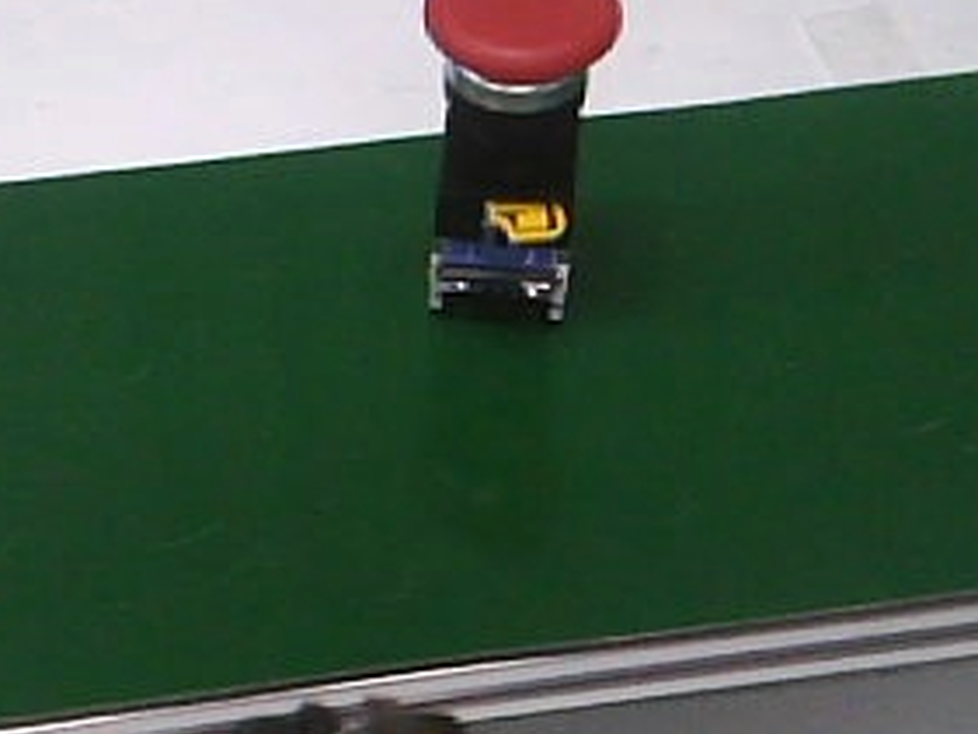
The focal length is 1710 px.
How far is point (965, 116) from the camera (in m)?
0.419
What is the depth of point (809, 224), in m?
0.396
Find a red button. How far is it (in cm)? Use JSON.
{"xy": [516, 12], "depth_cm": 33.1}
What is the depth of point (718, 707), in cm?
39.8
